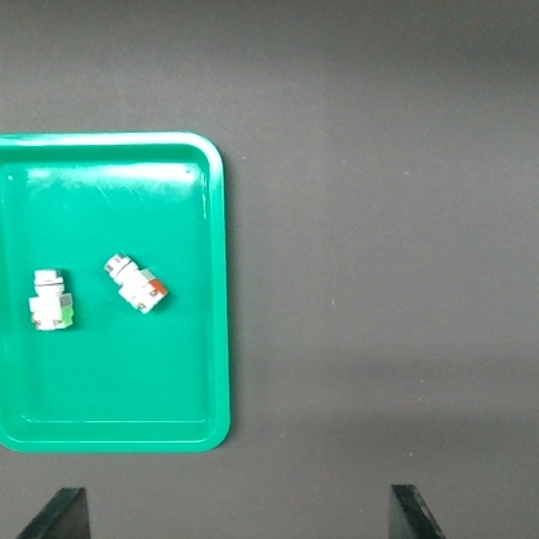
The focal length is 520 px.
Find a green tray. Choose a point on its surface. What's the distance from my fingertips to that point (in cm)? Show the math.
Where the fingertips would meet: at (240, 521), depth: about 16.4 cm
Green tray: at (128, 380), depth: about 57.8 cm
Forward = object depth - fingertip depth = 57.8 - 16.4 = 41.4 cm
Right of the fingertips: about -15.2 cm
Down from the fingertips: about -0.1 cm
Total distance = sqrt(forward^2 + right^2 + down^2) = sqrt(41.4^2 + (-15.2)^2 + (-0.1)^2) = 44.1 cm
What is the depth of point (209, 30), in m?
0.513
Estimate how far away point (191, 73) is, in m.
0.521
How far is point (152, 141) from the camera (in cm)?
51.1
